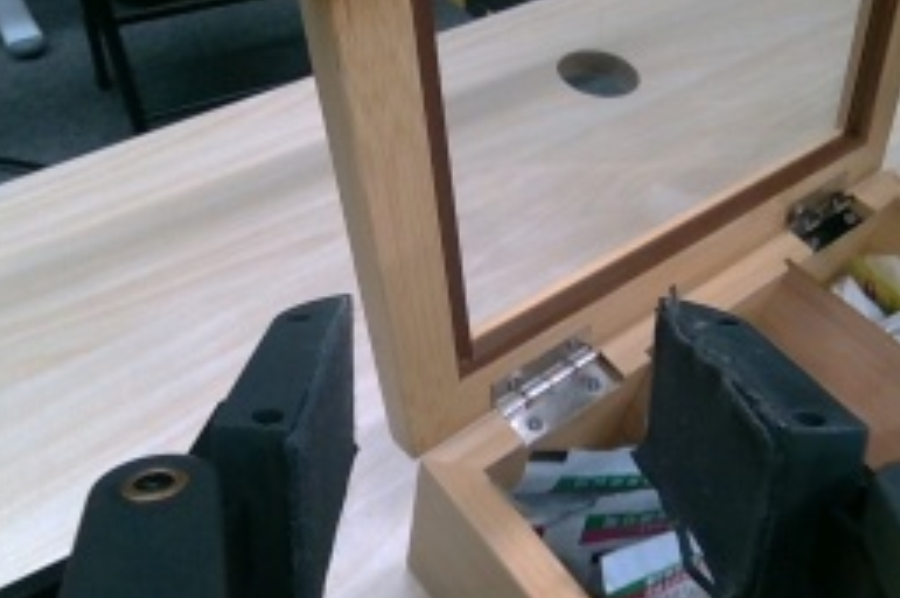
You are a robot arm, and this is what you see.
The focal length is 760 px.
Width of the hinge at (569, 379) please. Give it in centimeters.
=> 1.8 centimeters
